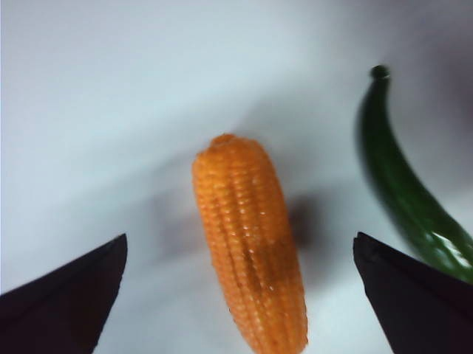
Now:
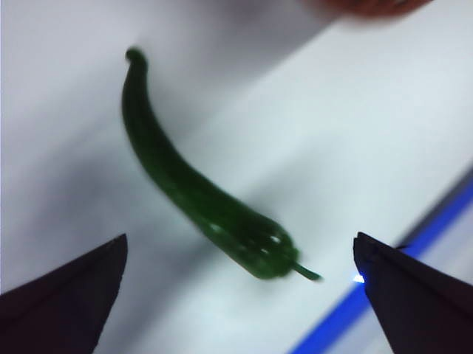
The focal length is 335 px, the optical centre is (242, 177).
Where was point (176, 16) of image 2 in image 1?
[419, 48]
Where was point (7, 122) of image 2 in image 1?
[262, 111]
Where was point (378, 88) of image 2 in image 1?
out of view
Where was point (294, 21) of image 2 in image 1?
out of view
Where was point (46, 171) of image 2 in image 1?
[282, 157]
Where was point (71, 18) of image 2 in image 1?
[328, 37]
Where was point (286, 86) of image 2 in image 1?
out of view
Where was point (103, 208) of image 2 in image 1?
[320, 199]
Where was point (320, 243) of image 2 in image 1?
out of view
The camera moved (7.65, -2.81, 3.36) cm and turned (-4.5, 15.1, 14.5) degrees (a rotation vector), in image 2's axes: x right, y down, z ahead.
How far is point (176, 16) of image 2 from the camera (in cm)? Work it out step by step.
Match in image 1: (419, 48)
Lens distortion: small
Corrected for the turn = (419, 48) rotated by (4.5, -15.1, -14.5) degrees = (285, 1)
Parallax in x = 285 - 176 = 109 px
Pixels from centre = 285 - 242 = 43 px
Depth = (focal length · move right - pixels from centre · move ahead) / parallax = (335 · 7.65 - 43 · 3.36) / 109 = (2562.75 - 144.48) / 109 = 2418.27 / 109 = 22.2 cm
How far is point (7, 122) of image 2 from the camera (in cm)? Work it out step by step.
Match in image 1: (262, 111)
Lens distortion: small
Corrected for the turn = (262, 111) rotated by (4.5, -15.1, -14.5) degrees = (152, 90)
Parallax in x = 152 - 7 = 145 px
Pixels from centre = 152 - 242 = -90 px
Depth = (focal length · move right - pixels from centre · move ahead) / parallax = (335 · 7.65 - (-90) · 3.36) / 145 = (2562.75 - (-302.4)) / 145 = 2865.15 / 145 = 19.8 cm
